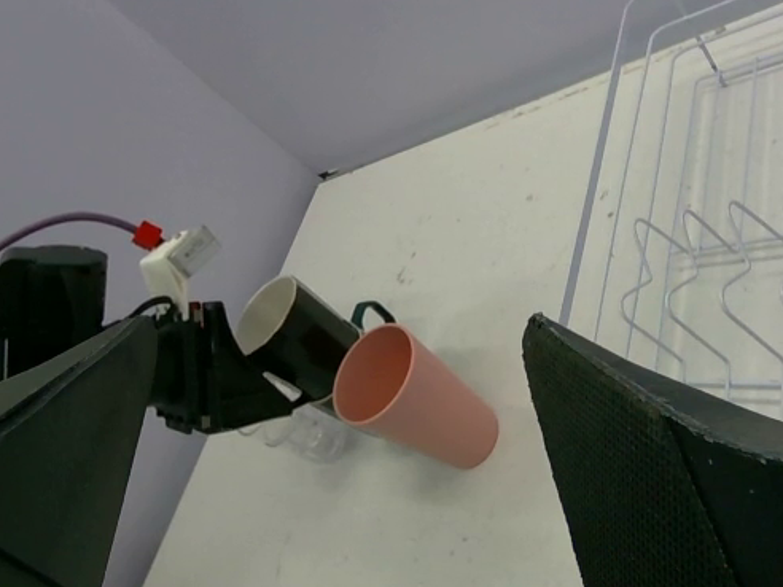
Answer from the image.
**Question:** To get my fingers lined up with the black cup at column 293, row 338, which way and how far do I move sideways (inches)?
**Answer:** 1.5 in to the left.

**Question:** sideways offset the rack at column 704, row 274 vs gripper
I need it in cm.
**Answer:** 27.9 cm to the right.

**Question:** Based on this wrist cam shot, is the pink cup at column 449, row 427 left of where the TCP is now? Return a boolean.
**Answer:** False

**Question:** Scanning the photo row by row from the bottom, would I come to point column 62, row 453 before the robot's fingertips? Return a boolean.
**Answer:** True.

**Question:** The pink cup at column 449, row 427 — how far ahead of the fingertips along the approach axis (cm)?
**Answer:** 11.7 cm.

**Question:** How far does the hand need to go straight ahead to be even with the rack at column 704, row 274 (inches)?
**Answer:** 7.9 in.

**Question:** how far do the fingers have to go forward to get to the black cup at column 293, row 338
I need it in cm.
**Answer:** 18.4 cm.

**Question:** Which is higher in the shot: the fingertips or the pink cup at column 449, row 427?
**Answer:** The fingertips.

